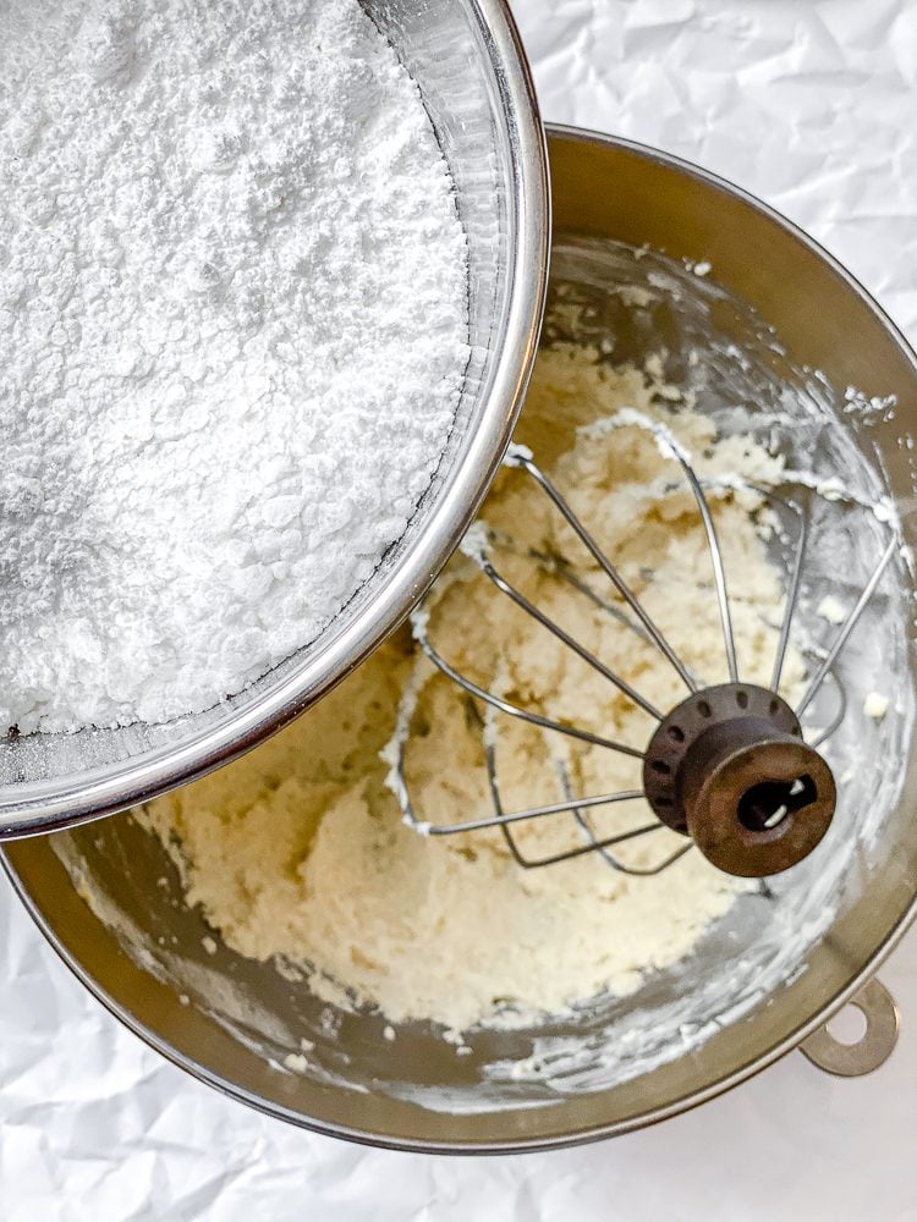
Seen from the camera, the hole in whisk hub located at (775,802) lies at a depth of 34 cm.
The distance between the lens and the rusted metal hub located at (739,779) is 33 cm.
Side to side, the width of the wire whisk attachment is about 10 cm.
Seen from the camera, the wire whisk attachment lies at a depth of 35 cm.
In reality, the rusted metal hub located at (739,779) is 3 cm wide.
